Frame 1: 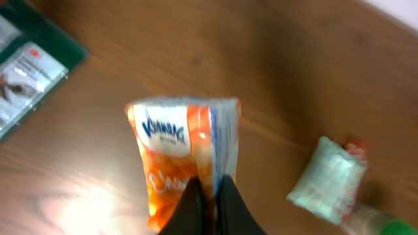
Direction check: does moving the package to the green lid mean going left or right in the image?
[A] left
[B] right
B
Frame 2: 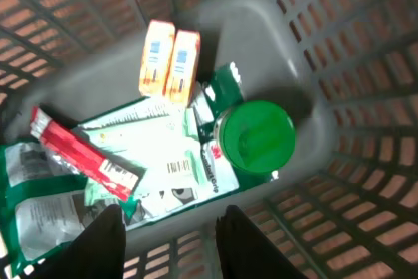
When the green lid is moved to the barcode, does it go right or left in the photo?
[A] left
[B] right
A
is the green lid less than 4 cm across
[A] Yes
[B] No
B
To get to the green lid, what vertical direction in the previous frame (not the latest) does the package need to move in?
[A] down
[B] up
A
